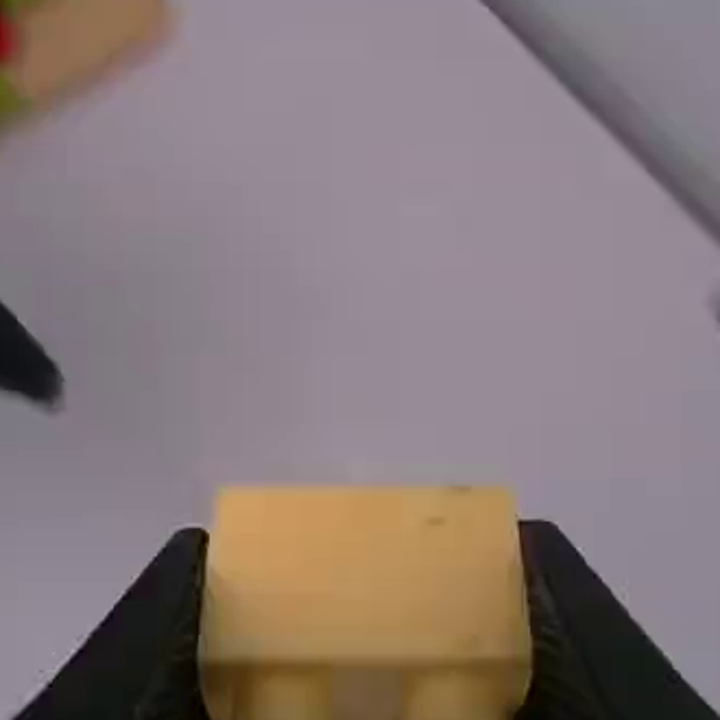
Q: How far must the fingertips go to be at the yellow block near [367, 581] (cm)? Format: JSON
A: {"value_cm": 1.1}
